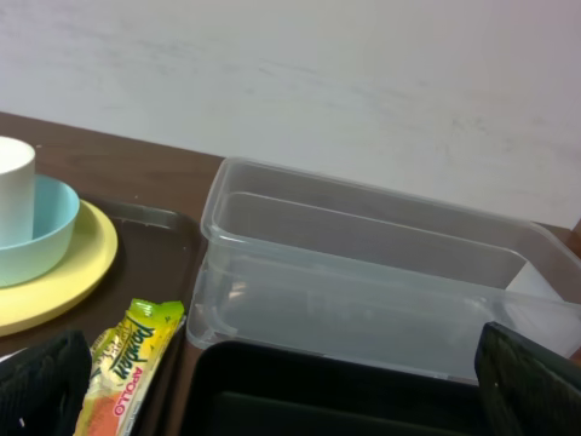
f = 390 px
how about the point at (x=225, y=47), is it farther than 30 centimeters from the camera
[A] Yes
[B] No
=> [A] Yes
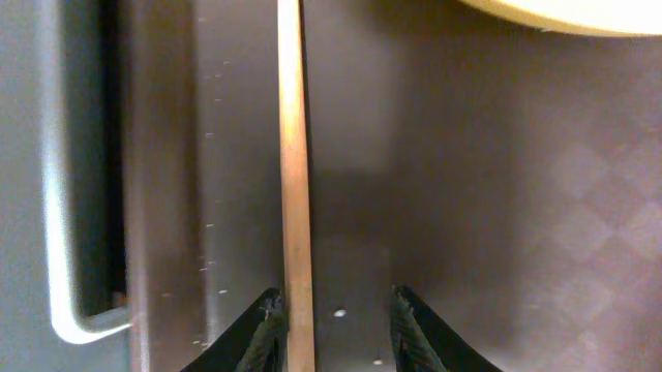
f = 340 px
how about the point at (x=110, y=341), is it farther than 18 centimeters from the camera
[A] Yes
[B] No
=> [B] No
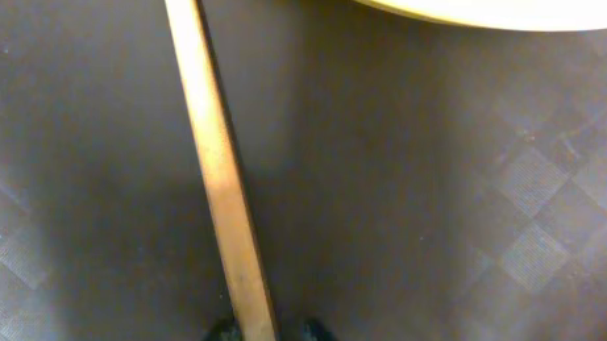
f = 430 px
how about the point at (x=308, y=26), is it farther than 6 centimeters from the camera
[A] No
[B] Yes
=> [B] Yes
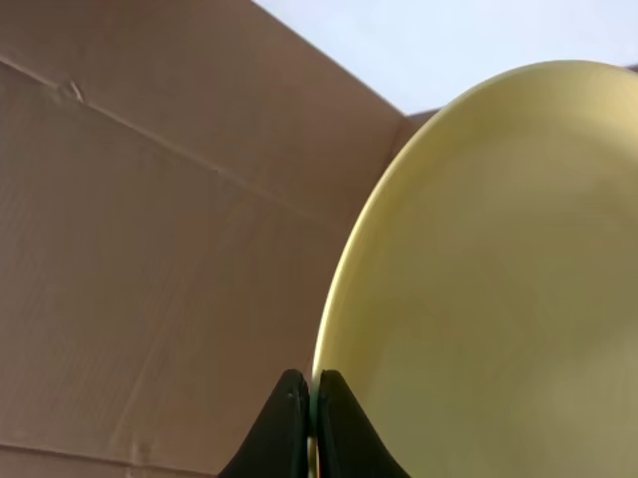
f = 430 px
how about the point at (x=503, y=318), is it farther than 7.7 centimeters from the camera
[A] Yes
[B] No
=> [A] Yes
